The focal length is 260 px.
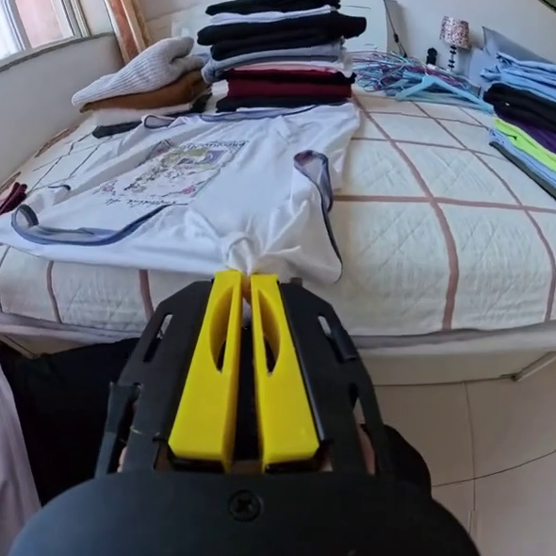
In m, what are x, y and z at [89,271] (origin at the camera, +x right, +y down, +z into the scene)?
(-0.241, -0.014, 0.287)

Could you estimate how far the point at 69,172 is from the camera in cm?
51.2

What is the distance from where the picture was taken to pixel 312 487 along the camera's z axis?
4.4 centimetres

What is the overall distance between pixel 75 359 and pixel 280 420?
0.979 ft

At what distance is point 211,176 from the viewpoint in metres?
0.35

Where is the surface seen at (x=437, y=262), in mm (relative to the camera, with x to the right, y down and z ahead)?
(174, -20, 263)

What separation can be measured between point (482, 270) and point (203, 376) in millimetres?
323

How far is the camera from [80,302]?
0.30 m

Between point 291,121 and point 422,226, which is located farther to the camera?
point 291,121

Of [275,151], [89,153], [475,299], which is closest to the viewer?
[475,299]

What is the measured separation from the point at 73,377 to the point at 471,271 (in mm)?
460

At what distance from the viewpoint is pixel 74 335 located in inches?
13.08

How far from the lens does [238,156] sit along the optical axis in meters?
0.39

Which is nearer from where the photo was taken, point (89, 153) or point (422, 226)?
point (422, 226)

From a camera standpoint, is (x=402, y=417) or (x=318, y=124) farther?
(x=402, y=417)

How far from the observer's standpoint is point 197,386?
0.07 metres

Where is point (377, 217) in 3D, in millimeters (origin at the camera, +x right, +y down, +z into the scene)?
(115, -71, 294)

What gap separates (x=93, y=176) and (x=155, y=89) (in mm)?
327

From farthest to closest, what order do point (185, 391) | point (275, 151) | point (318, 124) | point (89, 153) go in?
point (89, 153), point (318, 124), point (275, 151), point (185, 391)

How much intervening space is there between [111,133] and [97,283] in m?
0.61

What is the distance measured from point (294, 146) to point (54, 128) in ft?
4.56

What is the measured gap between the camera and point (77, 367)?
230mm

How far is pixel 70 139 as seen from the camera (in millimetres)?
763
